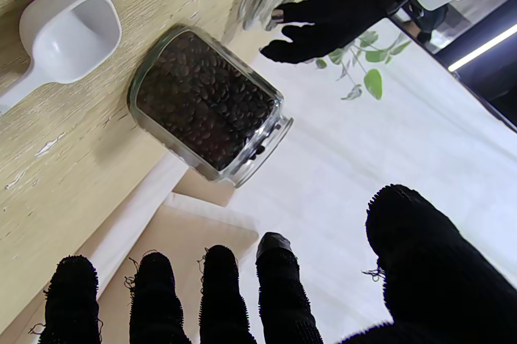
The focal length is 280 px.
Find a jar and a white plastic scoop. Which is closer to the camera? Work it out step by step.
Jar: at (205, 104), depth ≈ 25.2 cm
White plastic scoop: at (69, 27), depth ≈ 14.0 cm
Compare the depths: 14.0 < 25.2
Closer: white plastic scoop
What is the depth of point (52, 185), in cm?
26.4
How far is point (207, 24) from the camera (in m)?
0.317
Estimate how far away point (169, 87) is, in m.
0.253
